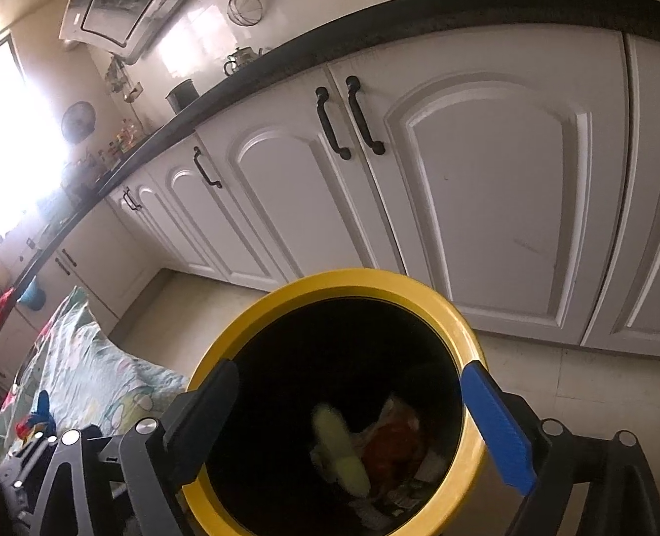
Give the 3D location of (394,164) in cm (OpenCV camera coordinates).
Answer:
(9.7, -15.9, 43.7)

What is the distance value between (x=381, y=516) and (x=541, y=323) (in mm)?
472

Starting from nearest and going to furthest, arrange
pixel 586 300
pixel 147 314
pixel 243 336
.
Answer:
pixel 243 336 < pixel 586 300 < pixel 147 314

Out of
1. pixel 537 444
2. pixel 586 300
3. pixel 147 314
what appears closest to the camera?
pixel 537 444

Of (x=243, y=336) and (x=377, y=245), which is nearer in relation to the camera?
(x=243, y=336)

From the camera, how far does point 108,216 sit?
1375mm

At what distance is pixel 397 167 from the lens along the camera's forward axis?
1.434 ft

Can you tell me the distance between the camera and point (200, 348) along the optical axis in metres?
1.139

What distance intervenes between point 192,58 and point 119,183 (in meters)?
0.679

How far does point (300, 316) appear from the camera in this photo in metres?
0.318

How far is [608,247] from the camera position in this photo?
1.007 ft

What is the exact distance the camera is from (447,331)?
0.679 feet

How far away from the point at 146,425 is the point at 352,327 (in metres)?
0.258

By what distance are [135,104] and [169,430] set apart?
88.99 inches

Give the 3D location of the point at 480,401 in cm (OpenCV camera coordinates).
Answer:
(5.3, 4.7, 9.1)

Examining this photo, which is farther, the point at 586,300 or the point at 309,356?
the point at 586,300

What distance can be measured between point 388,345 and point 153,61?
1862mm

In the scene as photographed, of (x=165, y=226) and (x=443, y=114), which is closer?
(x=443, y=114)

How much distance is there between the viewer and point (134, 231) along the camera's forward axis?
1.435m

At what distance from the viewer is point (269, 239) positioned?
0.792 m

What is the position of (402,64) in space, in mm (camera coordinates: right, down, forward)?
(85, -258, 311)

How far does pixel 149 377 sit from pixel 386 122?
1.456ft

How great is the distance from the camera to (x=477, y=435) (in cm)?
13.9
